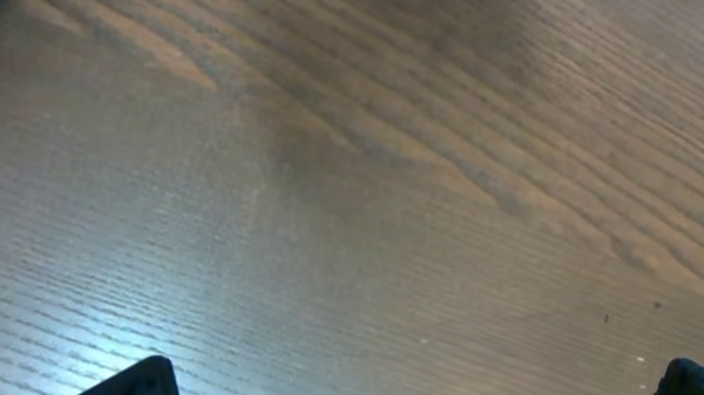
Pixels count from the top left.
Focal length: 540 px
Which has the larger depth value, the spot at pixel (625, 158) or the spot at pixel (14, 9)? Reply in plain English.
I'd go with the spot at pixel (625, 158).
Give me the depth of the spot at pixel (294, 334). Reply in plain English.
Its depth is about 28.1 centimeters.
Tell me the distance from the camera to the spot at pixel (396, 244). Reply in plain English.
I'd say 29.1 centimeters.
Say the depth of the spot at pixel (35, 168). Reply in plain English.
Close to 25.7 centimeters.
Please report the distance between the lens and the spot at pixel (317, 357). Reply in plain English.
It's about 28.3 centimeters away.
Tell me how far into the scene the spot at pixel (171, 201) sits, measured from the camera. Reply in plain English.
Approximately 26.8 centimeters.
